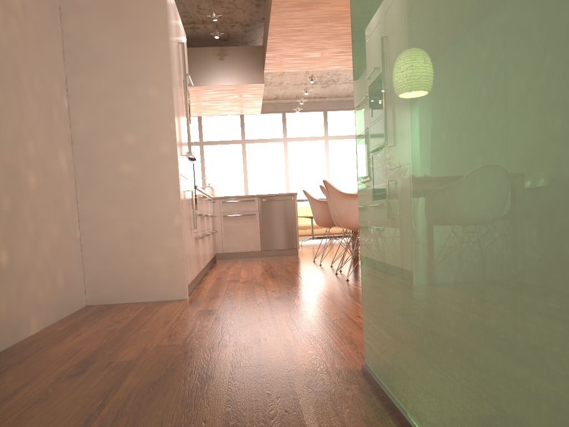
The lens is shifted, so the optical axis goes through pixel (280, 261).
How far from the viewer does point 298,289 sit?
3748 mm

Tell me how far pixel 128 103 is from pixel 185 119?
0.72 metres

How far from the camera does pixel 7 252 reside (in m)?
2.41

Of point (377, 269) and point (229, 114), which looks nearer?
point (377, 269)

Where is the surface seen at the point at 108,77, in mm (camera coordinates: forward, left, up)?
(3389, 1190, 1268)

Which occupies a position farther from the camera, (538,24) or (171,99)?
(171,99)

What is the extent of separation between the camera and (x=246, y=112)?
9.47 metres

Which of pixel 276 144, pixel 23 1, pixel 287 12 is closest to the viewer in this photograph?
pixel 23 1

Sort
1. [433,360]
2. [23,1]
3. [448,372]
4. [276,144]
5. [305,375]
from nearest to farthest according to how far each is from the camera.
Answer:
[448,372] → [433,360] → [305,375] → [23,1] → [276,144]

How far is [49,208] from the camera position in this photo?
2947mm

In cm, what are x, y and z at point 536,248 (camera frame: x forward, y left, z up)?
(65, -34, 2)

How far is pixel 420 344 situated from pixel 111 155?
9.52 ft

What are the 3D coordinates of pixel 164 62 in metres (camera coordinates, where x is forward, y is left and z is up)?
(3.41, 0.81, 1.38)

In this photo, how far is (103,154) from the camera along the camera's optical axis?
3.43 meters

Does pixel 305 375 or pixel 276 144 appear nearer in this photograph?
pixel 305 375

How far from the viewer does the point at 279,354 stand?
1.98 m

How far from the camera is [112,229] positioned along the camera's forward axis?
3476 mm

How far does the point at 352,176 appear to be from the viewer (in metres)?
12.2

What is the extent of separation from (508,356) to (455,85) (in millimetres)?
471

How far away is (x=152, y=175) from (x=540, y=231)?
3.14 metres

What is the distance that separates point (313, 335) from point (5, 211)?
5.31 feet

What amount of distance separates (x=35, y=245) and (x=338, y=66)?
19.6ft

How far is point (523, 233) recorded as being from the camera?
2.24 feet
